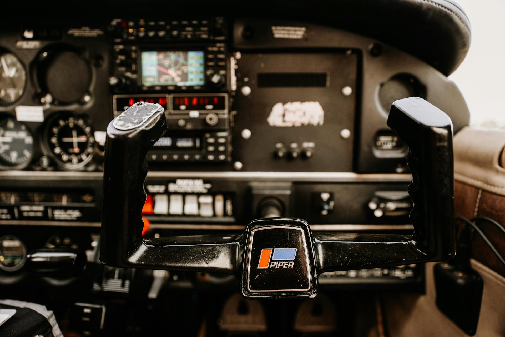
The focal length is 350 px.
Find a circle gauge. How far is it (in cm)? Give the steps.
Position in the image: (69, 141)
Endpoints: (58, 115), (81, 167)
Size in the image = sqrt((81 - 58)^2 + (167 - 115)^2) = 57 px
True size ≈ 8.7 cm
Distance from the camera = focal length * true size / size in the image = 350 * 8.7 / 57 = 53.4 cm
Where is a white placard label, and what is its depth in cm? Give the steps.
Position in the image: (296, 114)
Endpoints: (268, 116), (323, 112)
Size in the image = sqrt((323 - 268)^2 + (116 - 112)^2) = 55 px
True size ≈ 7.9 cm
Distance from the camera = focal length * true size / size in the image = 350 * 7.9 / 55 = 50.3 cm
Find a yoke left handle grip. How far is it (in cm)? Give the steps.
Position in the image: (127, 177)
Endpoints: (111, 263), (141, 101)
Size in the image = sqrt((141 - 111)^2 + (263 - 101)^2) = 165 px
True size ≈ 11.7 cm
Distance from the camera = focal length * true size / size in the image = 350 * 11.7 / 165 = 24.8 cm
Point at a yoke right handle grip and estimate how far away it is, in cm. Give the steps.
Position in the image: (428, 173)
Endpoints: (416, 97), (442, 259)
Size in the image = sqrt((442 - 416)^2 + (259 - 97)^2) = 164 px
True size ≈ 11.9 cm
Distance from the camera = focal length * true size / size in the image = 350 * 11.9 / 164 = 25.4 cm
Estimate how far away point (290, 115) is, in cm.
49.5
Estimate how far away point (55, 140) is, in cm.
53.6
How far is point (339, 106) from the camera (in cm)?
49.6
